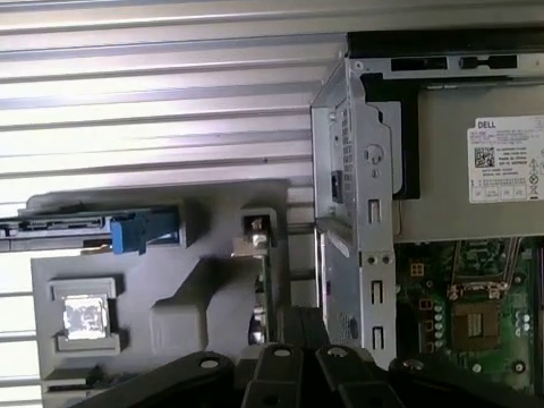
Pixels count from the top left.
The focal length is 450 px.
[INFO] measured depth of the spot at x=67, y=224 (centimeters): 22.4
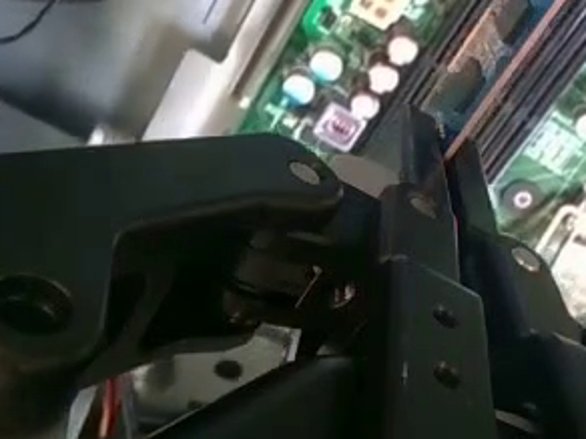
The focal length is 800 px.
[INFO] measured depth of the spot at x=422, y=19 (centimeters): 19.2
